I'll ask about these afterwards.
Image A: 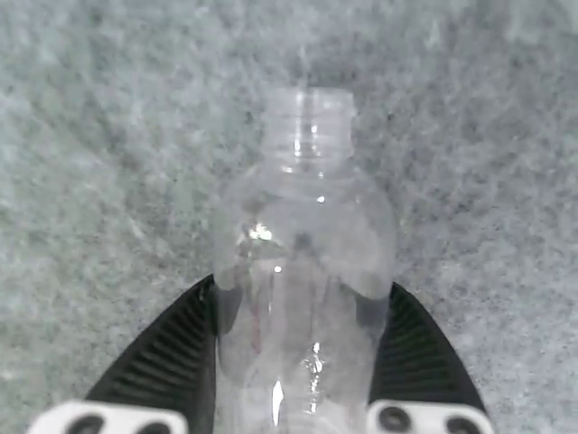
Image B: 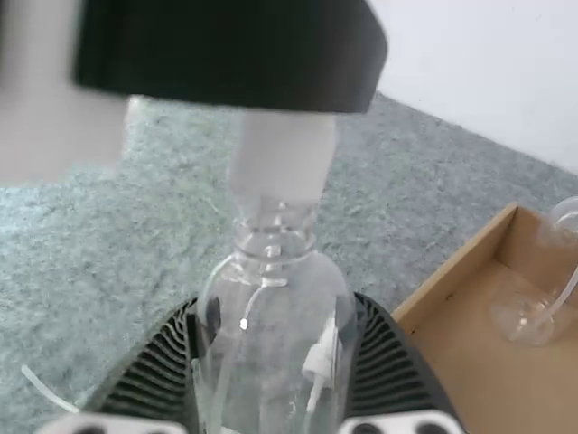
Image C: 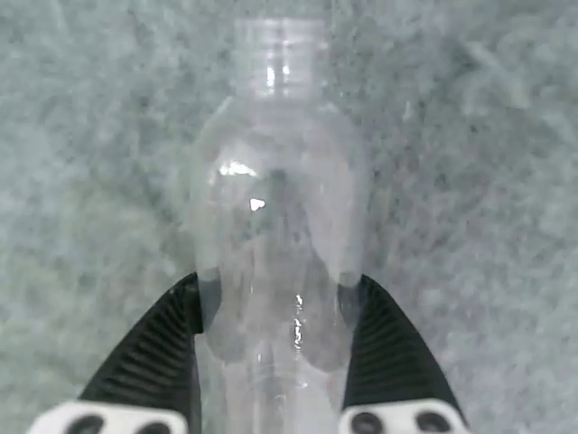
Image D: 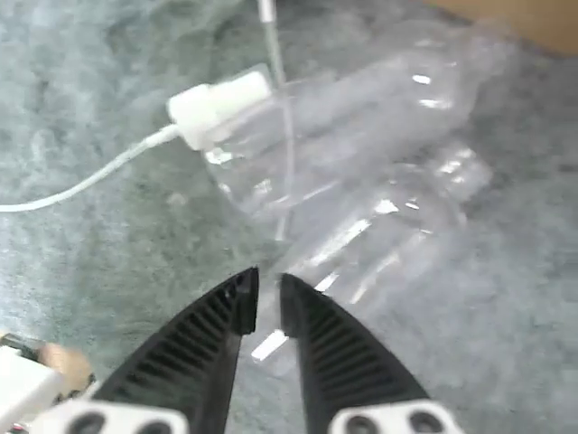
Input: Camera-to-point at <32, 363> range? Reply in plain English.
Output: Along the camera's viewing axis, the point at <32, 363> is 7.5 inches out.
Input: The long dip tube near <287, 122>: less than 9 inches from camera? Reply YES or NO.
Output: YES
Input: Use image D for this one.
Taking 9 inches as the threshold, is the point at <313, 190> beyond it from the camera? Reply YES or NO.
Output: NO
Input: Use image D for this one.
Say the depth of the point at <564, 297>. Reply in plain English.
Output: The photo places the point at <564, 297> at a depth of 7.0 inches.
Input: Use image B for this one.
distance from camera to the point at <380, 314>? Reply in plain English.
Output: The camera sees the point at <380, 314> at a depth of 4.3 inches.
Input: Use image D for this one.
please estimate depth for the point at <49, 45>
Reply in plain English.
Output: The estimated depth of the point at <49, 45> from the camera is 7.2 inches.
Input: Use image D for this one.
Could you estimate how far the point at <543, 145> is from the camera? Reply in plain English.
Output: The point at <543, 145> is at a depth of 6.6 inches.
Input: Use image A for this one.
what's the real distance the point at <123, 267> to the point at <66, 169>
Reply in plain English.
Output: Taking depth into account, the point at <123, 267> and the point at <66, 169> are 1.3 inches apart.
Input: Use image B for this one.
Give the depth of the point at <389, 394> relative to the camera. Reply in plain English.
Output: Measured from the camera, the point at <389, 394> is 3.4 inches away.
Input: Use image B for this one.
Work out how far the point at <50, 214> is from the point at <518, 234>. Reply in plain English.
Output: Straight-line distance, the point at <50, 214> to the point at <518, 234>: 14.1 inches.
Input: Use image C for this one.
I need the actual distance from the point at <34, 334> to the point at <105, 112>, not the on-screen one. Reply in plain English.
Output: Straight-line distance, the point at <34, 334> to the point at <105, 112>: 3.3 inches.
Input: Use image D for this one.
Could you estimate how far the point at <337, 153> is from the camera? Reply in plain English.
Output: Along the camera's viewing axis, the point at <337, 153> is 7.0 inches out.
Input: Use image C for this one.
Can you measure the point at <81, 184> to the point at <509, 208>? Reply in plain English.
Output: A straight line from the point at <81, 184> to the point at <509, 208> would be 5.9 inches long.
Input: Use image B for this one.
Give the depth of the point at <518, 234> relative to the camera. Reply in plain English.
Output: The camera is separated from the point at <518, 234> by 11.6 inches.
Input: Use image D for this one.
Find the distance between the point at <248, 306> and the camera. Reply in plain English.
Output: The distance between the lens and the point at <248, 306> is 4.8 inches.
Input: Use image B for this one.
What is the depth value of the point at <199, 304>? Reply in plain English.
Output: The z-distance from the camera to the point at <199, 304> is 4.3 inches.
